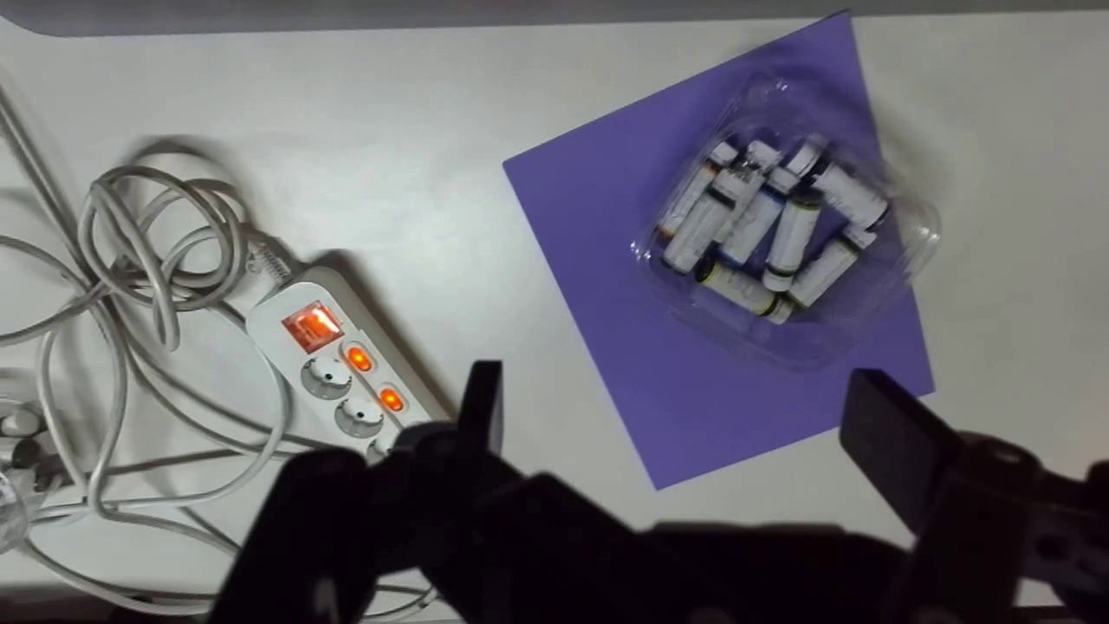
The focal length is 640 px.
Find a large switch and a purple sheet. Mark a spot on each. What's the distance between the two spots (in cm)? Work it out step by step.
Large switch: pixel (312, 327), depth ~ 47.4 cm
Purple sheet: pixel (598, 286), depth ~ 50.6 cm
Offset across the image ~ 21.7 cm
Depth offset = 50.6 - 47.4 = 3.2 cm
Straight-line distance = sqrt(offset across the image**2 + depth offset**2) = sqrt(21.7**2 + 3.2**2) = 21.9 cm
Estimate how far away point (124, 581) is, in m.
0.621
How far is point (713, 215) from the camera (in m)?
0.436
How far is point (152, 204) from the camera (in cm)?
46.8
